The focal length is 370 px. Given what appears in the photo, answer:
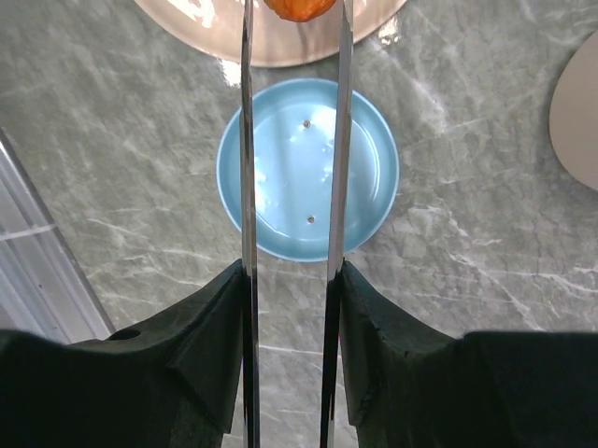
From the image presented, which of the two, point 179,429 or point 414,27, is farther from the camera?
point 414,27

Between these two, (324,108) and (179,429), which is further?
(324,108)

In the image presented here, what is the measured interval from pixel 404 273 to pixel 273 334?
125 mm

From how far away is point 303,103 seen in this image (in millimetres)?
236

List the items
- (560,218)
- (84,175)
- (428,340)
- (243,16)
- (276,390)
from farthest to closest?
(276,390) → (84,175) → (560,218) → (243,16) → (428,340)

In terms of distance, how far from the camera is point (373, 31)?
0.210 m

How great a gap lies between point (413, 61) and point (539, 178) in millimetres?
117

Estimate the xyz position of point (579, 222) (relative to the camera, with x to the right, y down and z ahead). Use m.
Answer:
(0.191, 0.000, 0.254)

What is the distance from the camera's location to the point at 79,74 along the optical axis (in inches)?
9.91

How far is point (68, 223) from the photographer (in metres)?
0.300

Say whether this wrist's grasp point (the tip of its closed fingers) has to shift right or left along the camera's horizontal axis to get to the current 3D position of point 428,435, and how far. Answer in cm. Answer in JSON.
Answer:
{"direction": "right", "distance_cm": 2.0}

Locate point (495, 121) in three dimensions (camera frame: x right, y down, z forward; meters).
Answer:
(0.122, -0.065, 0.235)

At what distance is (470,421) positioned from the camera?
0.032 metres

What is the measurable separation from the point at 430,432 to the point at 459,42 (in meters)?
0.236

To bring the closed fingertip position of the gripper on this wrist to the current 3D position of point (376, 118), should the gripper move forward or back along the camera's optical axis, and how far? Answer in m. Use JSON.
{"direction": "forward", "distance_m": 0.069}

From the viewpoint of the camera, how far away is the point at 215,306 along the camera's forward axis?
0.095 meters

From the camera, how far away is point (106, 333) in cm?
34.2

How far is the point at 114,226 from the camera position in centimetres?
29.6

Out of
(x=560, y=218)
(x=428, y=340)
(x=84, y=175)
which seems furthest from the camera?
(x=84, y=175)

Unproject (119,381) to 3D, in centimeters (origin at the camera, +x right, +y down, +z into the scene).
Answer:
(-2.5, 2.2, 5.0)

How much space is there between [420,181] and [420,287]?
3.41 inches

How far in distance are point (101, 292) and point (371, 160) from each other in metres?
0.260

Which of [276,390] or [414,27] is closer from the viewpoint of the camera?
[414,27]

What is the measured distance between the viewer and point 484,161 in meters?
0.245

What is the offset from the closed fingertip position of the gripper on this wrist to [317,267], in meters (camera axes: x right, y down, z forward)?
(0.014, 0.017, 0.141)

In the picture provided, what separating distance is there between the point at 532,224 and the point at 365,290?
20.8 cm

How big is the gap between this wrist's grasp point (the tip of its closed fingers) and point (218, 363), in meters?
0.062
